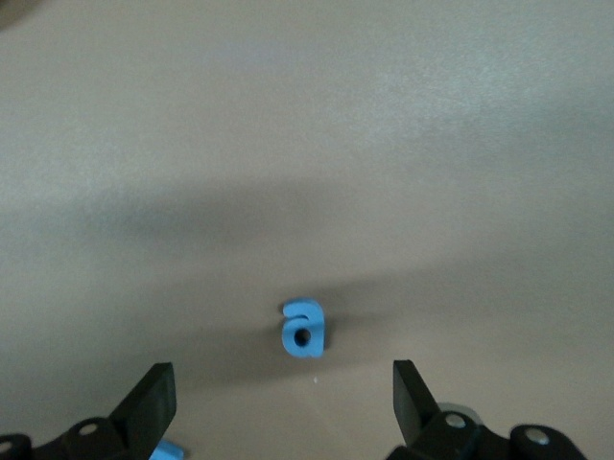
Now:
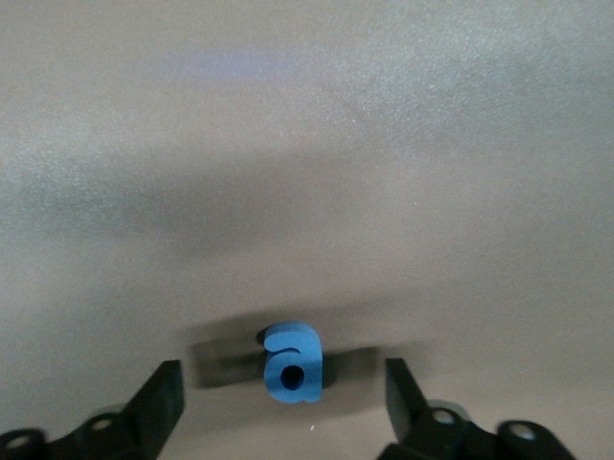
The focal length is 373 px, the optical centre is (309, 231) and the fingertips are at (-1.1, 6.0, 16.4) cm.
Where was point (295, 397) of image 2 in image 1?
[303, 352]
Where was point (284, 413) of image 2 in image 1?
[295, 366]
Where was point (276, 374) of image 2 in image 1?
[290, 334]
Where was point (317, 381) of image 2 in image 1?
[320, 341]
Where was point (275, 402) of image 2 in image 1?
[289, 356]
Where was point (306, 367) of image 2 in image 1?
[312, 330]
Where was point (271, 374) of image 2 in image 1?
[287, 335]
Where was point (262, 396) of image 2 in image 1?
[278, 350]
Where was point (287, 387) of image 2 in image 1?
[298, 345]
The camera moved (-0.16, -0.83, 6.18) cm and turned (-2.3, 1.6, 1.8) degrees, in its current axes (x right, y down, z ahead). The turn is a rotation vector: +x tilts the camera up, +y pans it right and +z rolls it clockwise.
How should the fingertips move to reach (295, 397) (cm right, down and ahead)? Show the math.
Match in image 1: (303, 352)
Lens distortion: small
Corrected for the turn = (303, 352) rotated by (2.3, -1.6, -1.8) degrees = (296, 336)
Parallax in y = 336 - 397 = -61 px
Pixels from centre = 336 - 231 = 105 px
Depth = (focal length * move down - pixels from centre * move ahead) / parallax = (373 * (-0.83) - 105 * 6.18) / (-61) = (-309.59 - 648.9) / (-61) = -958.49 / (-61) = 15.7 cm
Right of the camera = (x - centre x) * depth / focal length = (295 - 309) * 15.7 / 373 = -0.6 cm
Down from the camera = (y - centre y) * depth / focal length = (397 - 231) * 15.7 / 373 = 7.0 cm
From the fingertips = (right, down, depth) - fingertips = (-0.6, 7.0, 15.7) - (-1.1, 6.0, 16.4) = (0.5, 1.0, -0.7) cm
Between the fingers? yes
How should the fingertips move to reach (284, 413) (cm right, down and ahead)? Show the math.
Match in image 1: (295, 366)
Lens distortion: small
Corrected for the turn = (295, 366) rotated by (2.3, -1.6, -1.8) degrees = (289, 350)
Parallax in y = 350 - 413 = -63 px
Pixels from centre = 350 - 231 = 119 px
Depth = (focal length * move down - pixels from centre * move ahead) / parallax = (373 * (-0.83) - 119 * 6.18) / (-63) = (-309.59 - 735.42) / (-63) = -1045.01 / (-63) = 16.6 cm
Right of the camera = (x - centre x) * depth / focal length = (284 - 309) * 16.6 / 373 = -1.1 cm
Down from the camera = (y - centre y) * depth / focal length = (413 - 231) * 16.6 / 373 = 8.1 cm
From the fingertips = (right, down, depth) - fingertips = (-1.1, 8.1, 16.6) - (-1.1, 6.0, 16.4) = (0.0, 2.1, 0.2) cm
Between the fingers? no
